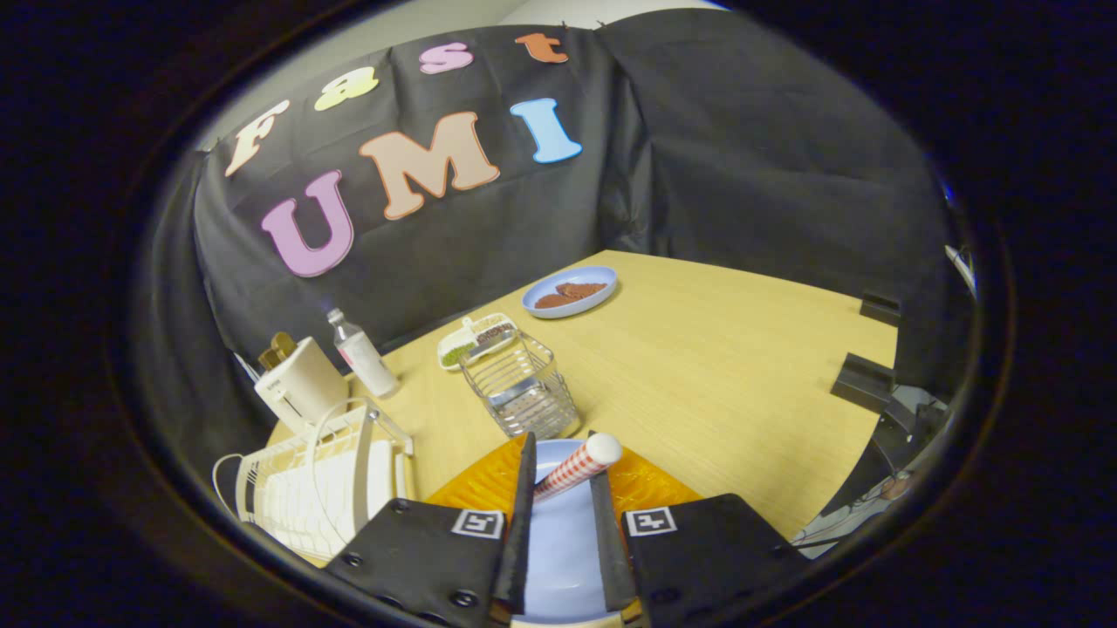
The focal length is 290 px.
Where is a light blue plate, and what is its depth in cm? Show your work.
Location: (591, 273)
Opposite edges: (522, 306), (616, 278)
Apparent size = √((616 - 522)² + (306 - 278)²) = 98 px
Physical size ≈ 20.7 cm
Distance = focal length · physical size / apparent size = 290 · 20.7 / 98 = 61.3 cm
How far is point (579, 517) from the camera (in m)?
0.179
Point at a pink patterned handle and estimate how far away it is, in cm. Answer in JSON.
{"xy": [595, 454], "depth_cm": 8.8}
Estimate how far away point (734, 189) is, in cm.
69.3
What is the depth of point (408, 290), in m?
0.771
